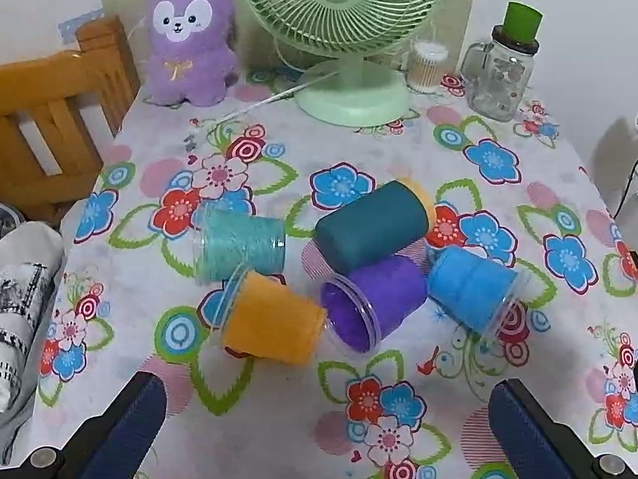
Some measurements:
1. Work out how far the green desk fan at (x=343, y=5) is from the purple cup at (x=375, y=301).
~29.3 cm
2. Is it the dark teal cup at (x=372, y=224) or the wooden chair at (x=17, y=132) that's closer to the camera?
The dark teal cup
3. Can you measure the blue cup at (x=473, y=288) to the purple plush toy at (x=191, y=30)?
~48.2 cm
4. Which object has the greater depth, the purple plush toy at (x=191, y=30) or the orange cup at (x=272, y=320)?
The purple plush toy
